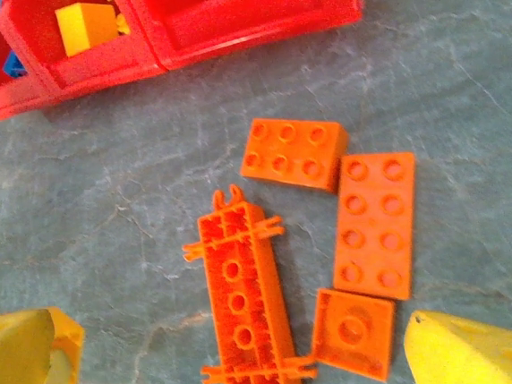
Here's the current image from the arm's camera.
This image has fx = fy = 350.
in-plane offset from the tool axis to the red tray at (234, 20):
right 0.1 inches and up 3.0 inches
fingers to the red tray at (234, 20) forward along the approach axis:
5.4 inches
